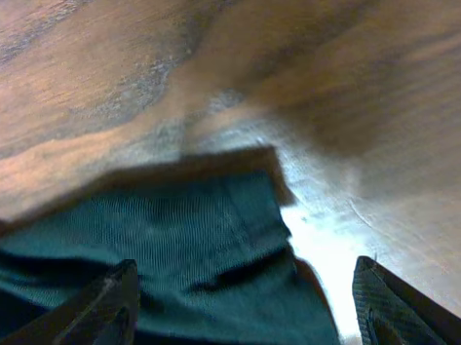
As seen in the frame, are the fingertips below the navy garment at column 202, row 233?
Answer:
Yes.
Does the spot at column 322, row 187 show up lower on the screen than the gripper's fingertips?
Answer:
No.
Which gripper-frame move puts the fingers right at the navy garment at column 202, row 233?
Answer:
Go 0.015m to the left, 0.003m up and 0.021m forward.
